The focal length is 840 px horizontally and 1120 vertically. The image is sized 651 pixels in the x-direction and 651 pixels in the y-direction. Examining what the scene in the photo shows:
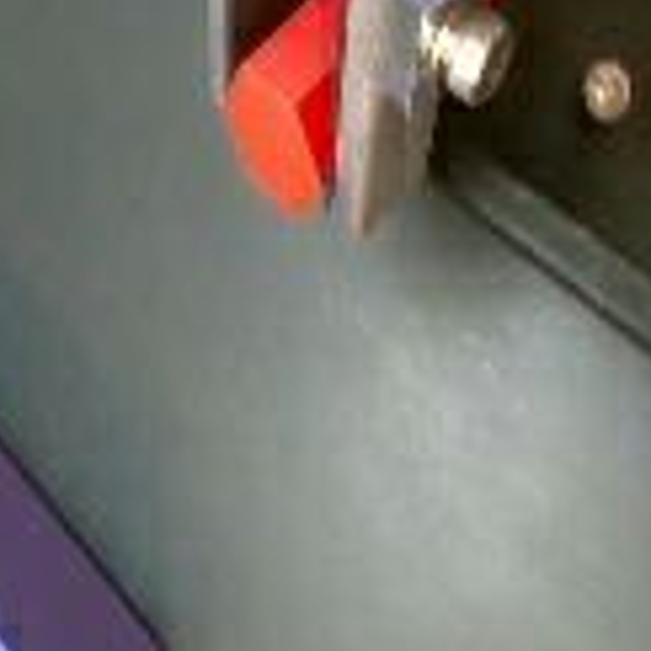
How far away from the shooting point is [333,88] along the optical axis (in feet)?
0.47

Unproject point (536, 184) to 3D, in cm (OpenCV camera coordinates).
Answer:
(4.9, -2.5, 19.8)

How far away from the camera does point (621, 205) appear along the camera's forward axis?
19.1 cm

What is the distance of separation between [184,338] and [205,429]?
0.02 meters

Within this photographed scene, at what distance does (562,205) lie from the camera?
0.641 ft

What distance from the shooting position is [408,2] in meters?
0.12

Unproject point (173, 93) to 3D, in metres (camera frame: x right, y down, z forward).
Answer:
(-0.045, -0.051, 0.242)

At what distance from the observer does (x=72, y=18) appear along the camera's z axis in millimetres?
258

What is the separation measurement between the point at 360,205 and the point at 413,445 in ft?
0.26

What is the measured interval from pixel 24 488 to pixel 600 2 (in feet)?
0.61

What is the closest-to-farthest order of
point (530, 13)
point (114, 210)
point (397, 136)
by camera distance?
point (397, 136) → point (530, 13) → point (114, 210)

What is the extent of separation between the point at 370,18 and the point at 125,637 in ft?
0.49

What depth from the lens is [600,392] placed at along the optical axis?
0.20 m

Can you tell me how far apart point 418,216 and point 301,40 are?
0.242 ft

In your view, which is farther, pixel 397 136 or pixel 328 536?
pixel 328 536

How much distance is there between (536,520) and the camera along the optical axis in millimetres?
200

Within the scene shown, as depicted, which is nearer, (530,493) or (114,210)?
(530,493)

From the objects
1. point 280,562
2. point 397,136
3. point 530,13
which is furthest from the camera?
point 280,562

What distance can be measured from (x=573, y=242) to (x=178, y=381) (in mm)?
122

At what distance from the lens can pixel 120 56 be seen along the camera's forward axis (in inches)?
9.85

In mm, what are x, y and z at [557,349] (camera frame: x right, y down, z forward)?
(54, 4, 200)

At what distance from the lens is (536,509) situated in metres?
0.20

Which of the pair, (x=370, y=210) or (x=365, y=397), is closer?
(x=370, y=210)
